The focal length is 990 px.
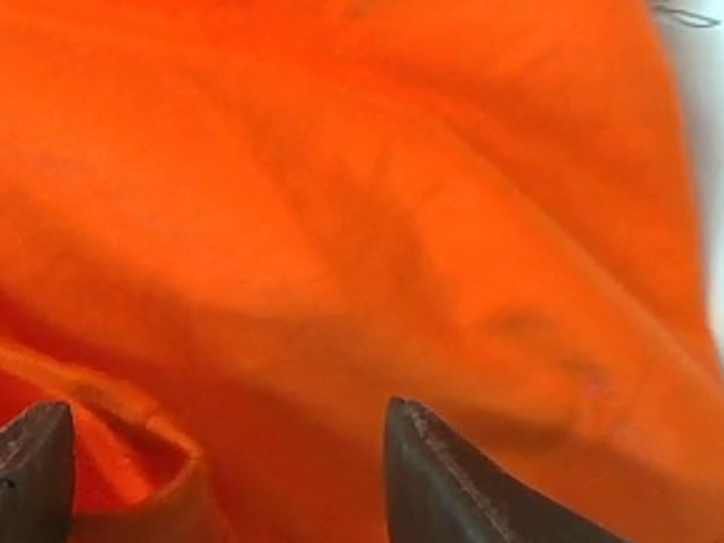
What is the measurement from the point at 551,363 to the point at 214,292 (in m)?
0.058

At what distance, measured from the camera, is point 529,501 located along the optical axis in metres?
0.105

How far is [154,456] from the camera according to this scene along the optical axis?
5.79 inches

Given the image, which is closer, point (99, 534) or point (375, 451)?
point (99, 534)

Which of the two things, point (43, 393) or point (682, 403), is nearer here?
point (43, 393)

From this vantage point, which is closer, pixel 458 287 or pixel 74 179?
pixel 74 179

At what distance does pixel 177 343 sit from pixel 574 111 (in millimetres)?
79

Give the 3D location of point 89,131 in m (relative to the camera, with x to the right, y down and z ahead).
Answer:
(-0.041, -0.021, 0.144)

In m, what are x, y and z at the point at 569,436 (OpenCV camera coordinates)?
(0.034, 0.028, 0.171)

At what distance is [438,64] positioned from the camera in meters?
0.169

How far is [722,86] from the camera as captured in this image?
206 millimetres

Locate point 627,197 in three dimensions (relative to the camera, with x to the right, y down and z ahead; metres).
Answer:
(0.047, -0.013, 0.187)

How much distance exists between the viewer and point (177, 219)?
0.148 meters

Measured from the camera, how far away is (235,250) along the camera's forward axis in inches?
5.92

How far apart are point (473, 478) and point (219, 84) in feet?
0.254

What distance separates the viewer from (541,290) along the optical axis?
0.166m

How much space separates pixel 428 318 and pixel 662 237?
0.181ft

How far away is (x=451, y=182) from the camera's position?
165 mm

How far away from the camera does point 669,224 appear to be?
0.191m

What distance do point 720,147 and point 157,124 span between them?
0.383 ft

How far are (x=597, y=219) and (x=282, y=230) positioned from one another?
0.064 metres
